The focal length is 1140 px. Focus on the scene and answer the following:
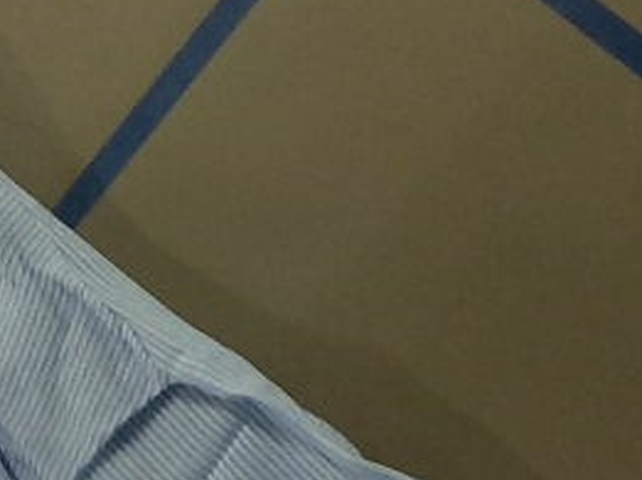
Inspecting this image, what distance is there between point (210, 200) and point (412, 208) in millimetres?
62

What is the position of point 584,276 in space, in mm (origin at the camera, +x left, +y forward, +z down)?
(-73, 320, 10)

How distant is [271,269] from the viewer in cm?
34.1

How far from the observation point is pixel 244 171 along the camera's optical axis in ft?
1.132

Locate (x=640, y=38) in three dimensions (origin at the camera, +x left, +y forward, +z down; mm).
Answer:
(-90, 321, -57)

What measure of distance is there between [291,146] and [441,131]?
1.79 inches

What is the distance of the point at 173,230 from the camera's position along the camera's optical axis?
0.349 metres

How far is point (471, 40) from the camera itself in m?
0.332

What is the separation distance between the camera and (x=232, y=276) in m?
0.344

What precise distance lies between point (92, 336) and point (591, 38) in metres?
0.171

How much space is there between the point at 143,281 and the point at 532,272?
4.63 inches

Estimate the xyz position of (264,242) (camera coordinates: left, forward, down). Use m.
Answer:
(0.017, 0.342, 0.001)

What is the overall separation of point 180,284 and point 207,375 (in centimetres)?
3.1

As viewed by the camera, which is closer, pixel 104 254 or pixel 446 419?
pixel 446 419

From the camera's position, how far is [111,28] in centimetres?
35.8

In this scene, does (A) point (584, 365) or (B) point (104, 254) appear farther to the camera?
(B) point (104, 254)

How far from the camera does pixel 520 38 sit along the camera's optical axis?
32.9 centimetres

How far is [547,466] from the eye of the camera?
1.046 ft

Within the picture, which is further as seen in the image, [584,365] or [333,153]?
[333,153]

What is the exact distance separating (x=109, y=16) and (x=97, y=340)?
103mm

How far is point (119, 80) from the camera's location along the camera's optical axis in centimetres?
35.6
